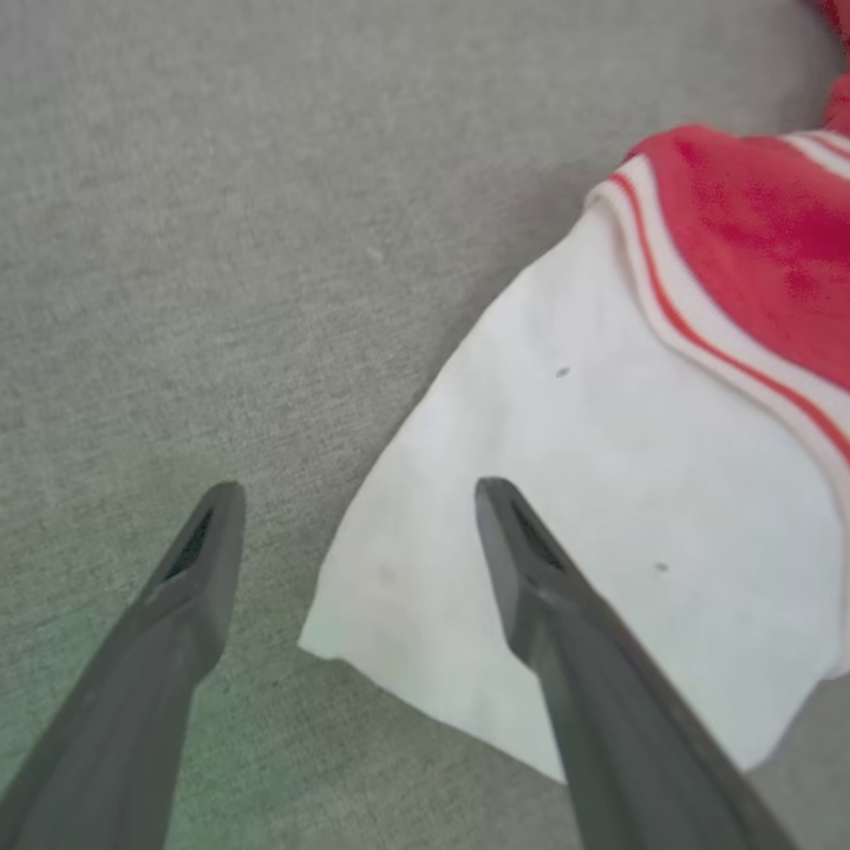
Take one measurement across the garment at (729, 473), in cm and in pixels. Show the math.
Real size ≈ 14.9 cm
Endpoints: (670, 131), (776, 740)
Size in pixels = √((776 − 670)² + (740 − 131)²) = 618 px
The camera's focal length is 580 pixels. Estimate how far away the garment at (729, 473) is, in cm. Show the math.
Depth = focal length × real size ÷ size in pixels = 580 × 14.9 ÷ 618 = 14.0 cm
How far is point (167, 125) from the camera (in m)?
0.16
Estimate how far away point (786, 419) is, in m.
0.13
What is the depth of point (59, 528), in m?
0.12
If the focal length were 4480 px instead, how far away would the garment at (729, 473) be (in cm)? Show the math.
Depth = focal length × real size ÷ size in pixels = 4480 × 14.9 ÷ 618 = 108.0 cm
